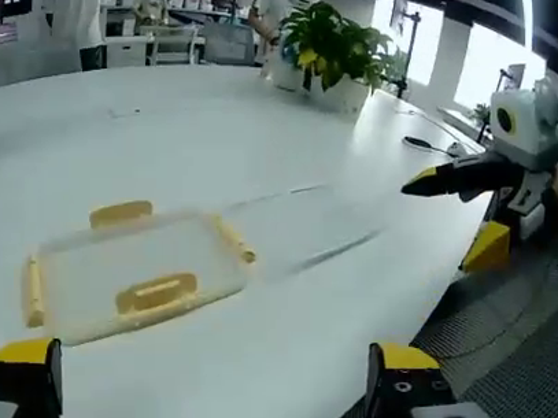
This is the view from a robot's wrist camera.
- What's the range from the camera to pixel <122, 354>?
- 158 mm
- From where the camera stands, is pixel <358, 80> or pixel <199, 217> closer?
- pixel <199, 217>
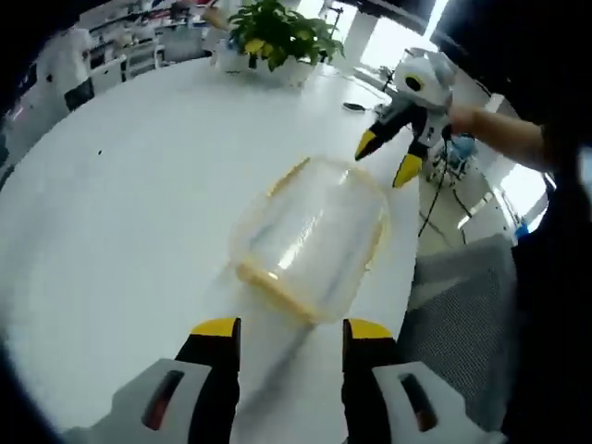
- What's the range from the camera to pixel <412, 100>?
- 195 mm
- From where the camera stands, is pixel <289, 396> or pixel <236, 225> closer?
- pixel <289, 396>
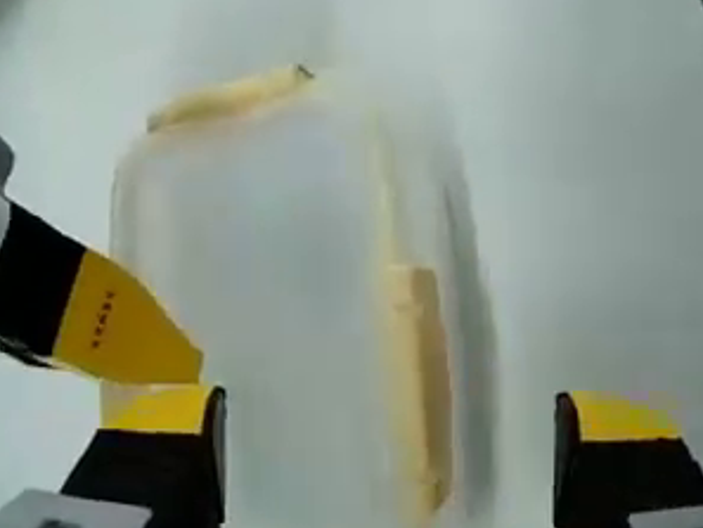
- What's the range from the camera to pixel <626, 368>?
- 156 mm
